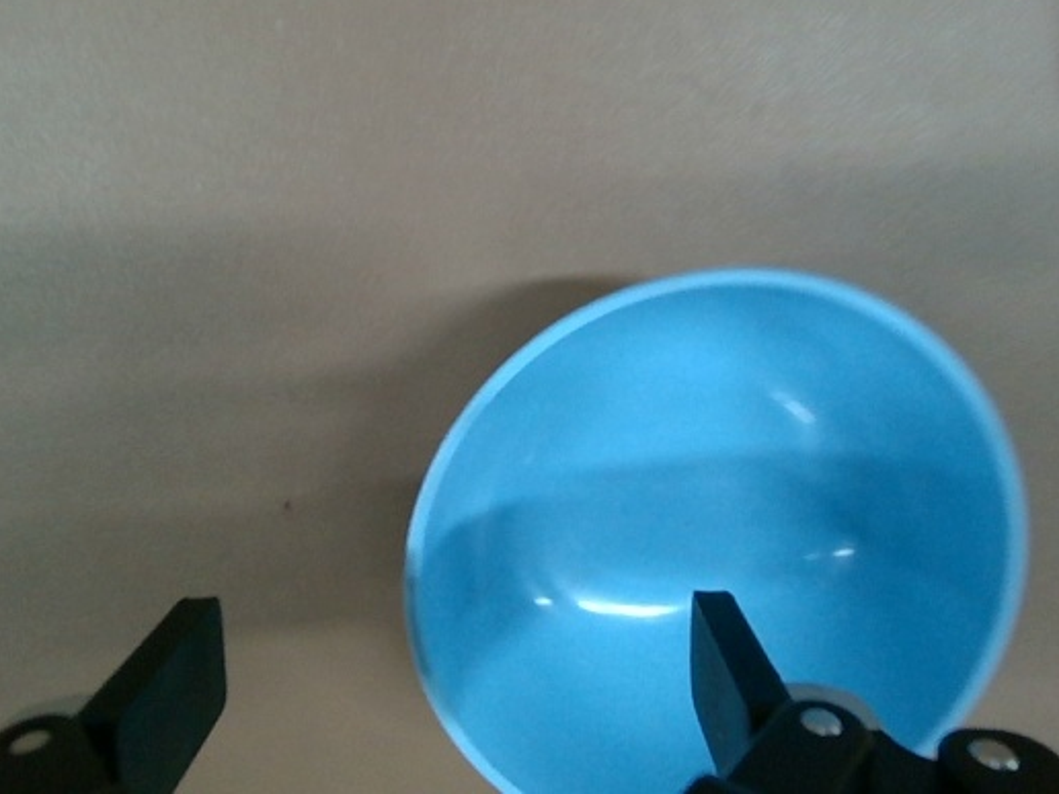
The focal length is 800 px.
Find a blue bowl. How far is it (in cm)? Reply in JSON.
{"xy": [762, 435], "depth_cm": 21.4}
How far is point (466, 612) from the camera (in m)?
0.193
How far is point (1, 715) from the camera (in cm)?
22.3
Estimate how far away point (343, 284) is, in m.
0.210
